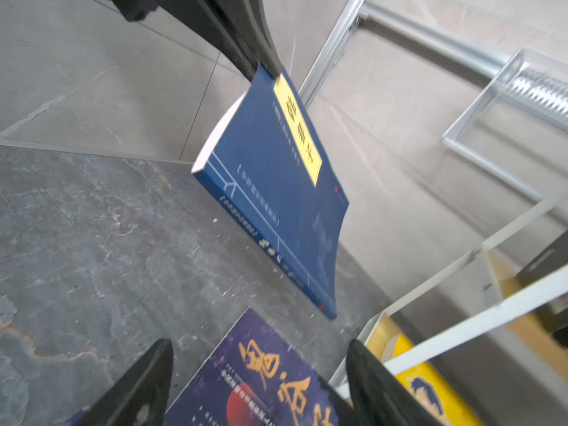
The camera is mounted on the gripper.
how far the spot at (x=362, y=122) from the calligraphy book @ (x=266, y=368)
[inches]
Approximately 21.4 inches.
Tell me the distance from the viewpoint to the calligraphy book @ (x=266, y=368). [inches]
Approximately 9.5 inches.
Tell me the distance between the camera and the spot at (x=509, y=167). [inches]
Approximately 18.1 inches.
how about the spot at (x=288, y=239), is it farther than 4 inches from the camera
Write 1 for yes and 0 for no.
1
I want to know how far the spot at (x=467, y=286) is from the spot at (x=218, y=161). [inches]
Approximately 22.4 inches.
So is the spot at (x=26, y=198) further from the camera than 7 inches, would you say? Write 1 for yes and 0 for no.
1
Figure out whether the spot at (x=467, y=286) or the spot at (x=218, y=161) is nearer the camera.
The spot at (x=218, y=161).
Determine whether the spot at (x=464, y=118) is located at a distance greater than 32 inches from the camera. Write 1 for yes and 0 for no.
0
